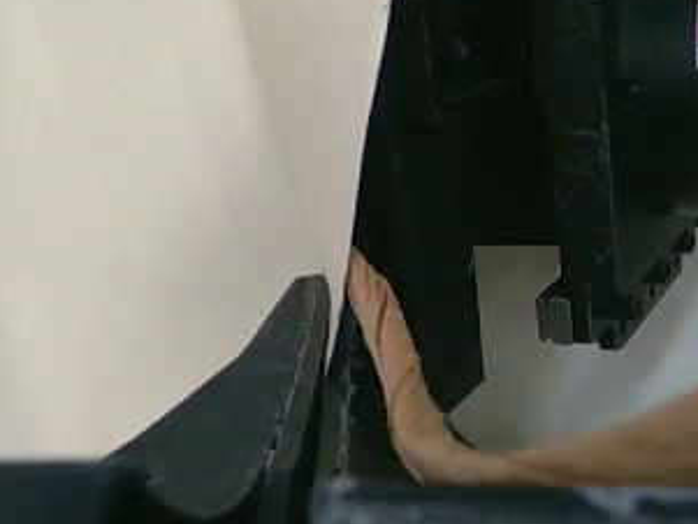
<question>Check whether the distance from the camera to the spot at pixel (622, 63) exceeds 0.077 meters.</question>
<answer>Yes.</answer>
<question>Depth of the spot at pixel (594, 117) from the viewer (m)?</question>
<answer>About 0.149 meters from the camera.</answer>
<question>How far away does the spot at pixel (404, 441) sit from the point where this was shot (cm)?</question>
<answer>8.5 centimeters, roughly.</answer>
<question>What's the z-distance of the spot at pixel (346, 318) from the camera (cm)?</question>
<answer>Roughly 12.7 centimeters.</answer>
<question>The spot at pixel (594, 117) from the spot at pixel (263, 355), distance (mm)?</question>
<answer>Straight line: 73 millimeters.</answer>
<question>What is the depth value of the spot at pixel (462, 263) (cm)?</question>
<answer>I'd estimate 15.5 centimeters.</answer>
